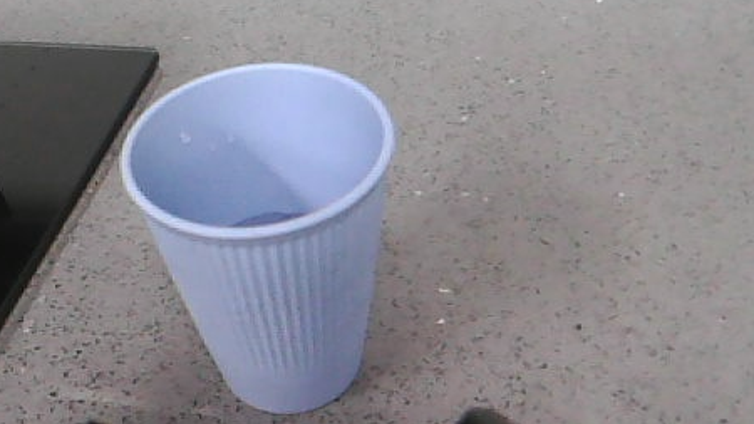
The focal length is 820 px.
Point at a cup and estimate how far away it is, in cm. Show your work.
Position in the image: (257, 166)
Edges: (225, 380), (270, 64)
Size in the image = √((270 − 225)² + (380 − 64)²) = 319 px
Real size ≈ 11.2 cm
Distance = focal length × real size ÷ size in the image = 820 × 11.2 ÷ 319 = 28.8 cm
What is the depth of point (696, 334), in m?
0.308
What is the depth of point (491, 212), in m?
0.365
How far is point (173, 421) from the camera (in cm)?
30.6
